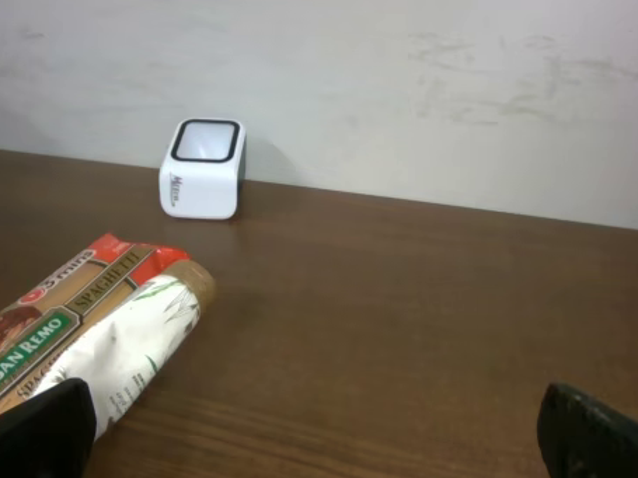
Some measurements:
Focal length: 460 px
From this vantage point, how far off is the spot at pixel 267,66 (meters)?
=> Depth: 0.580 m.
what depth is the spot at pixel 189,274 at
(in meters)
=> About 0.358 m.
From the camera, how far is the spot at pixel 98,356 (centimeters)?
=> Close to 27.1 cm.
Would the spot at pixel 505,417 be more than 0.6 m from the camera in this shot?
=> no
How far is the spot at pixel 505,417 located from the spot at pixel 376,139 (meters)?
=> I'd say 0.385 m.
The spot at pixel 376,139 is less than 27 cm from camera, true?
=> no
